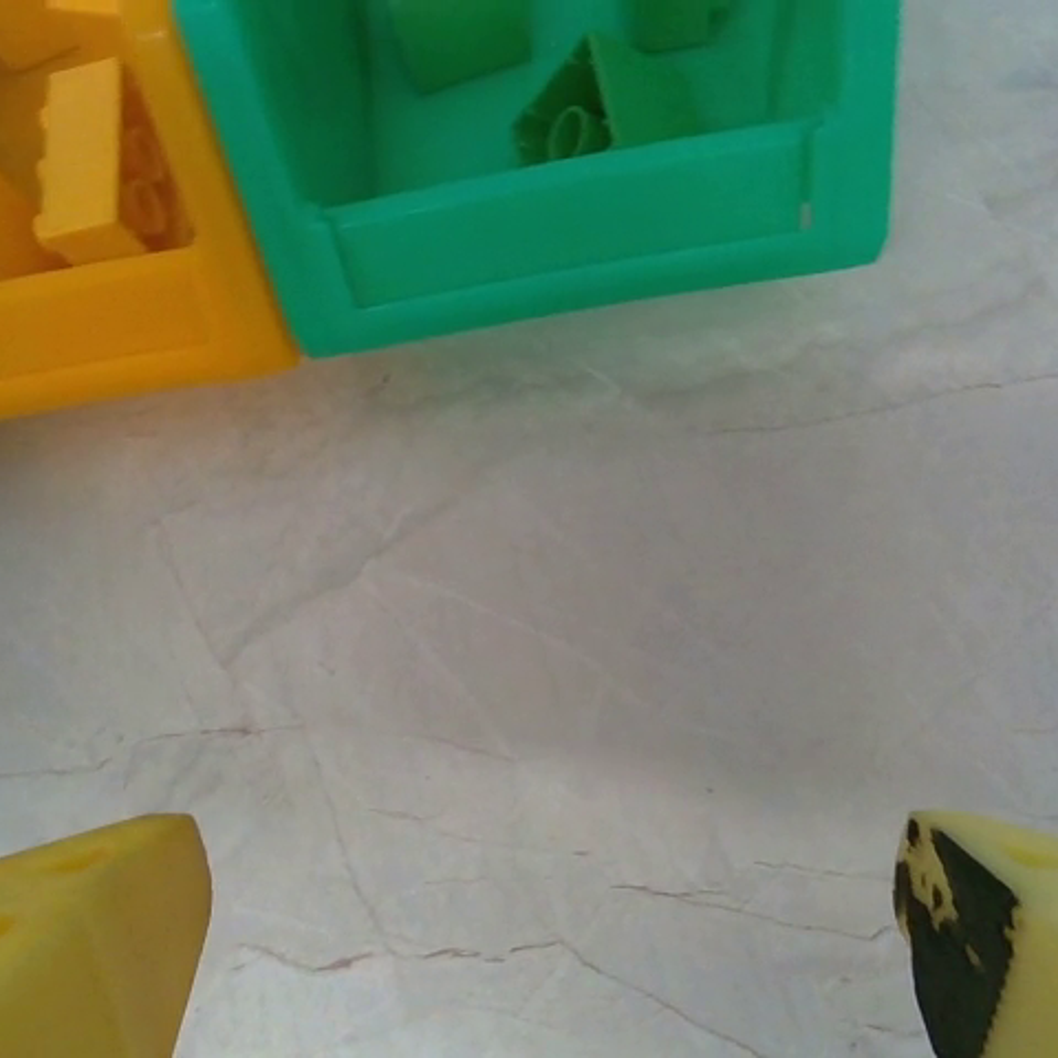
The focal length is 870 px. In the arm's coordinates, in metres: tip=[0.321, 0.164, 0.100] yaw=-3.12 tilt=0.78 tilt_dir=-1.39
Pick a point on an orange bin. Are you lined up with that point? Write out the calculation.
Orange bin: at (49, 252)
Spot straight below the gripper: (619, 833)
Gap right in the picture ≈ -0.133 m
Gap up in the picture ≈ 0.138 m
Picture right, in the arm's axes = (cos(yaw), sin(yaw)) = (cos(-3.12), sin(-3.12)) = (-1.000, -0.022)
Picture up, in the arm's axes = (-sin(yaw), cos(yaw)) = (0.022, -1.000)
Move = gap right × picture right + gap up × picture up = -0.133 × (-1.000, -0.022) + 0.138 × (0.022, -1.000) = (0.136, -0.135) m
Goal = tip + move = (0.321, 0.164) + (0.136, -0.135) = (0.457, 0.029) m
Distance to move = √(0.136² + (-0.135)²) = 0.192 m
Lined up (within 0.02 m)? 0.192 ≥ 0.02, so no
